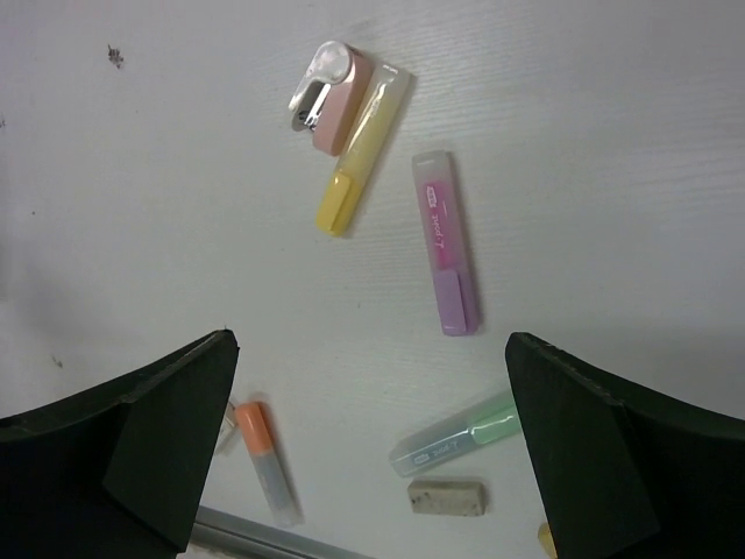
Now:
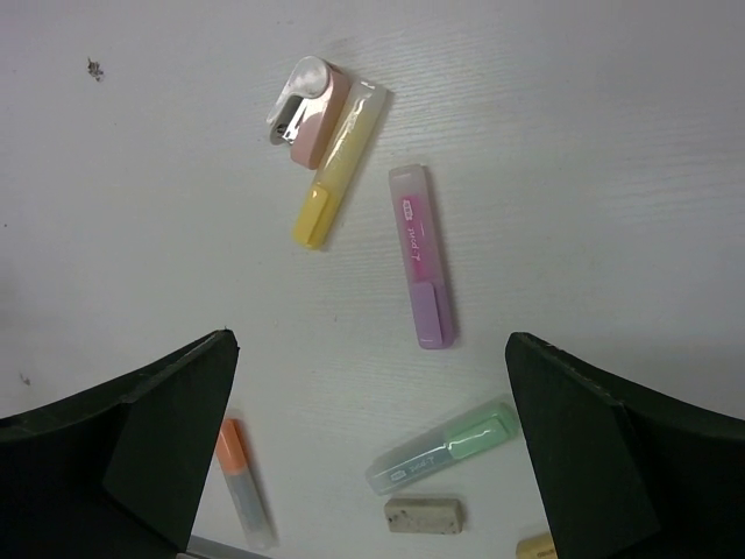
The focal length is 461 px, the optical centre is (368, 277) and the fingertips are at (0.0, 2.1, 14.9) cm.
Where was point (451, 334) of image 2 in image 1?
[475, 321]
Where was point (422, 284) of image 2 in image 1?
[446, 271]
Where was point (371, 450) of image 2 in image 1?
[395, 433]
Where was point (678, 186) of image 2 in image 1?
[713, 171]
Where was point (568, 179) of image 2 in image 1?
[597, 165]
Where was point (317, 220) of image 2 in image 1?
[339, 207]
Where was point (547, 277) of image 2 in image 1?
[573, 265]
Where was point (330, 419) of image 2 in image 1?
[353, 404]
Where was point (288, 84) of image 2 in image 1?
[309, 69]
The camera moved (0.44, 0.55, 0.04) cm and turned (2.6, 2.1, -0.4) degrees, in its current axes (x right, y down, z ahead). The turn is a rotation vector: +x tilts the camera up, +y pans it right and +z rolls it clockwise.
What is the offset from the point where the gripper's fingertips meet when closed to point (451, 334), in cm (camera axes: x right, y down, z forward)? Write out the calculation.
Match in image 1: (475, 321)
Lens distortion: small
Without the rotation = (475, 321) rotated by (-2.6, -2.1, 0.4) degrees = (457, 342)
Disparity in y = 342 − 334 = 8 px, too small to triangulate
Depth by eye ≈ 29.1 cm
Right of the camera = (x − centre x) × depth / focal length = (451 − 368) × 29.1 / 461 = 5.2 cm
Down from the camera = (y − centre y) × depth / focal length = (334 − 277) × 29.1 / 461 = 3.6 cm
From the fingertips = (right, down, depth) − fingertips = (5.2, 3.6, 29.1) − (0.0, 2.1, 14.9) = (5.2, 1.5, 14.2) cm
Is that point where the fingertips would close? no
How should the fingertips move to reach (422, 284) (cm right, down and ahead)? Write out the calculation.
Match in image 1: (446, 271)
Lens distortion: small
Without the rotation = (446, 271) rotated by (-2.6, -2.1, 0.4) degrees = (429, 292)
Disparity in y = 292 − 284 = 8 px, too small to triangulate
Depth by eye ≈ 28.5 cm
Right of the camera = (x − centre x) × depth / focal length = (422 − 368) × 28.5 / 461 = 3.3 cm
Down from the camera = (y − centre y) × depth / focal length = (284 − 277) × 28.5 / 461 = 0.4 cm
From the fingertips = (right, down, depth) − fingertips = (3.3, 0.4, 28.5) − (0.0, 2.1, 14.9) = (3.3, -1.7, 13.6) cm
Is that point where the fingertips would close? no
